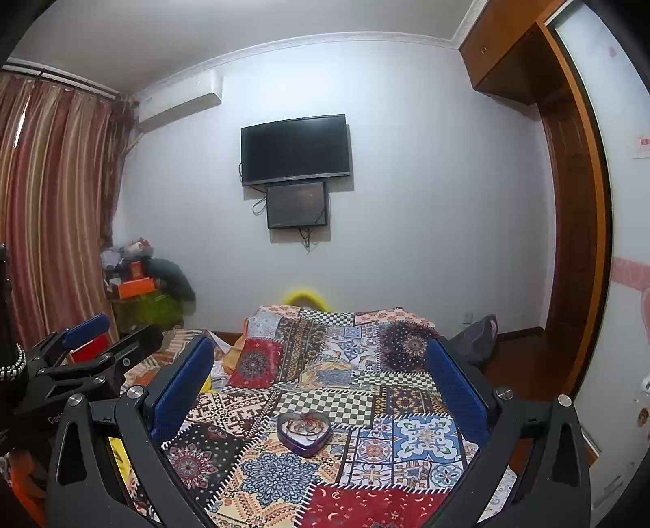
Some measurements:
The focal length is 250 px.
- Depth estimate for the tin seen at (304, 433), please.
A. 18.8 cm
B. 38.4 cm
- B
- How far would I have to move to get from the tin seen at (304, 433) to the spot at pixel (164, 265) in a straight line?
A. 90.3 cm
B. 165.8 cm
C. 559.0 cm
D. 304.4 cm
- B
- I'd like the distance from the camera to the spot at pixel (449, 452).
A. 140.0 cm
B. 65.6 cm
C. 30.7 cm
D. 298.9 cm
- C
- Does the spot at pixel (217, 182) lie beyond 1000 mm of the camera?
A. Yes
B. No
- A
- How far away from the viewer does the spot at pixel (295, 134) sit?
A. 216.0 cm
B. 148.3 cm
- B
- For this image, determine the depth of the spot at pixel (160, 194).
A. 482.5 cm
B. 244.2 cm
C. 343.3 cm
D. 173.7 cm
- D
